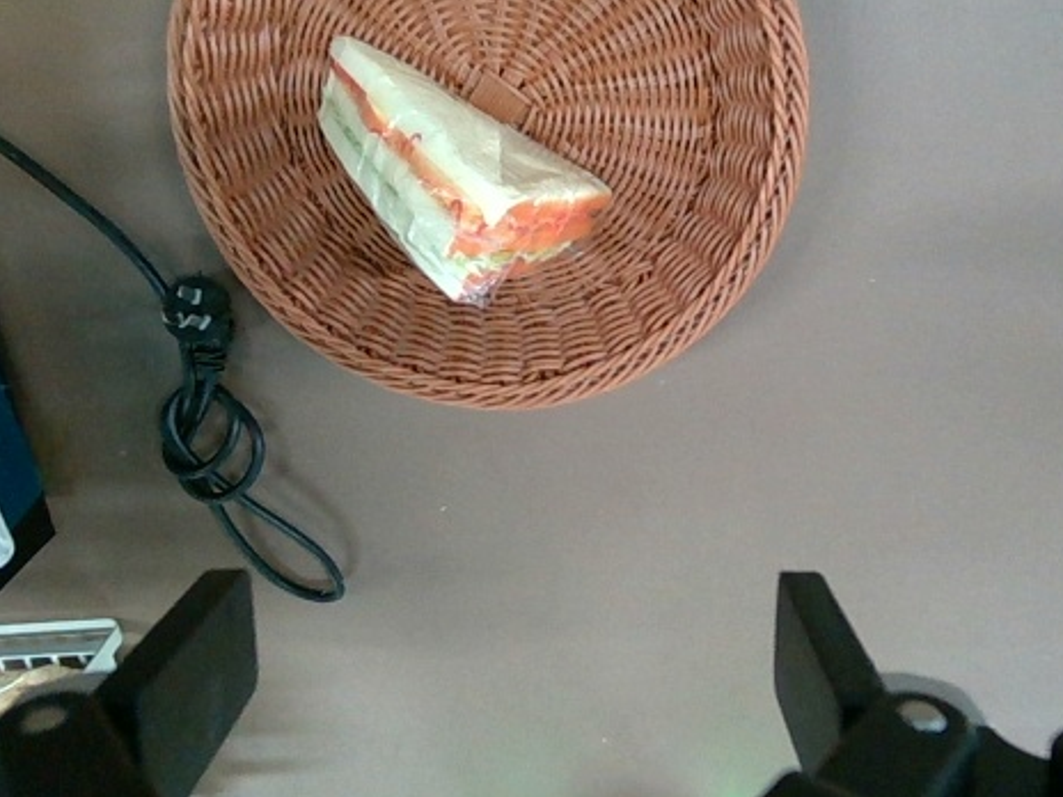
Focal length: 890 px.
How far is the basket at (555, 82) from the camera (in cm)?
40.8
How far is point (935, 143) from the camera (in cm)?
45.4
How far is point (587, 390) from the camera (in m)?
0.458
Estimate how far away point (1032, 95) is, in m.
0.443
